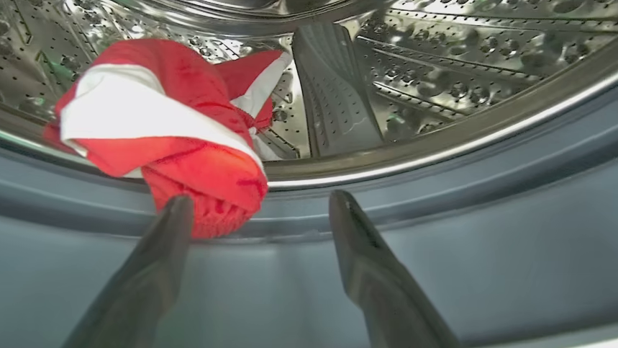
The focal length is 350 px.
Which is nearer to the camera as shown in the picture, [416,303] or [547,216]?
[416,303]

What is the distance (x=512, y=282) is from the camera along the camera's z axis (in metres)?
0.129

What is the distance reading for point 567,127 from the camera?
133mm

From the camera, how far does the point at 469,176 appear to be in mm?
148

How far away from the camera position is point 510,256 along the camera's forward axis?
13.3 centimetres

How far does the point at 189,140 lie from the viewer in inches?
4.60

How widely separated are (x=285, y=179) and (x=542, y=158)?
10.3cm

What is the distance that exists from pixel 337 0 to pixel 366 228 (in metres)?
0.335

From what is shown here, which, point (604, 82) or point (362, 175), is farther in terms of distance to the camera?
point (362, 175)

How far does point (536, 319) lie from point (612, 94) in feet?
0.263

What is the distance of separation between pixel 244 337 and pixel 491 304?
0.087 m

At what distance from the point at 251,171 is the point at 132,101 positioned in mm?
46

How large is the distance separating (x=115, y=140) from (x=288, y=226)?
0.265 feet

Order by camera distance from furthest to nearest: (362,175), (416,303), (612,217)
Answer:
(362,175) → (612,217) → (416,303)

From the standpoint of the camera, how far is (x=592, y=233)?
123 millimetres

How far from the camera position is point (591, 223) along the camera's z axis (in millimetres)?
124

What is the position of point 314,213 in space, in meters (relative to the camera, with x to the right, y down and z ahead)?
(0.002, 0.018, 0.161)

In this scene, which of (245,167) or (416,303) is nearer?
(416,303)

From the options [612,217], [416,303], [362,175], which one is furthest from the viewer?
[362,175]

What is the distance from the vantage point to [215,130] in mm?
117

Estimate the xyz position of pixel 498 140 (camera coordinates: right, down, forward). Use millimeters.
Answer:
(74, -13, 145)

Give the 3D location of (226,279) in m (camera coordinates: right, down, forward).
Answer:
(-0.033, 0.043, 0.140)

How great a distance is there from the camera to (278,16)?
0.367 meters
